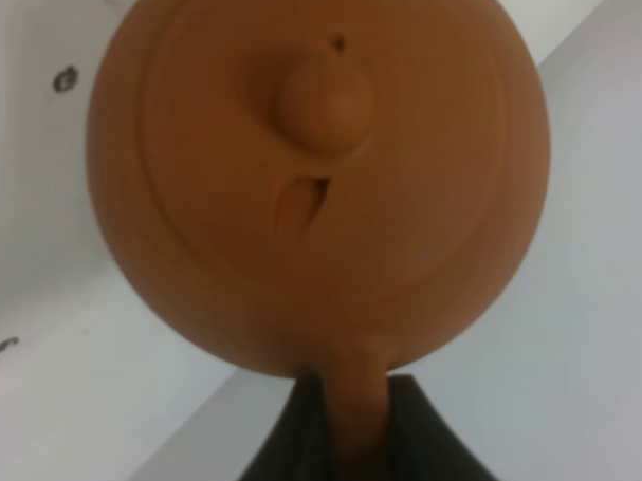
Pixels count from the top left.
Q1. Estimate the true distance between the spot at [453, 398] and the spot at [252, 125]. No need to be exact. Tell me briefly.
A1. 345 millimeters

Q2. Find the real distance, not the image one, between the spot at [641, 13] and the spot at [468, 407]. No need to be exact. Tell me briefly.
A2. roughly 343 millimeters

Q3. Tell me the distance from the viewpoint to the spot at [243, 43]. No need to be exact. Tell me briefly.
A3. Depth: 123 millimeters.

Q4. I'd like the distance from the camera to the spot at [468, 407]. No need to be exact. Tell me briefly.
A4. Close to 422 millimeters.

